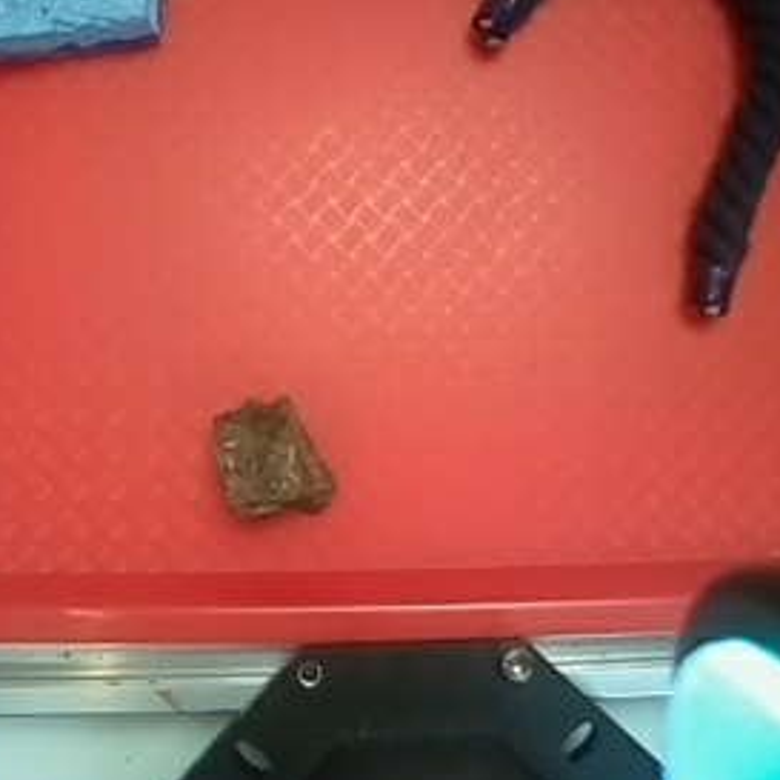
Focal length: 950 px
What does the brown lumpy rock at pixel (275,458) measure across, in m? 0.033 m
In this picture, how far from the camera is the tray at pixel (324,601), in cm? 27.5 cm
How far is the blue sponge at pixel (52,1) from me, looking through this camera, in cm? 29.8 cm
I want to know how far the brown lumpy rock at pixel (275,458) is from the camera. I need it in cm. 28.2 cm
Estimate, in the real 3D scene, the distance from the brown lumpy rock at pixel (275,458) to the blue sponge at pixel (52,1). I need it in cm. 16.1 cm
